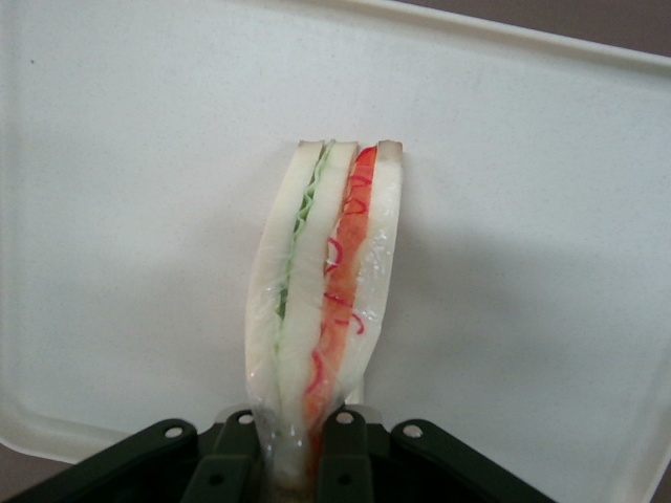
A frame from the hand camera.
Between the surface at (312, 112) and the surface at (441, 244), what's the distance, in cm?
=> A string stretched from the surface at (312, 112) to the surface at (441, 244) would measure 8.9 centimeters.
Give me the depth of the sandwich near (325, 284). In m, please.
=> The range from the camera to the sandwich near (325, 284) is 0.134 meters.
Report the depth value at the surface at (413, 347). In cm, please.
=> The camera is separated from the surface at (413, 347) by 21.5 centimeters.
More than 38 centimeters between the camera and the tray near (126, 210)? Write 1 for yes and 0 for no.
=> 0
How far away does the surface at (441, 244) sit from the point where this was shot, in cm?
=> The distance from the camera to the surface at (441, 244) is 20.1 centimeters.
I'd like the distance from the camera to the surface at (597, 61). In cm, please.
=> The surface at (597, 61) appears at a camera distance of 17.7 centimeters.
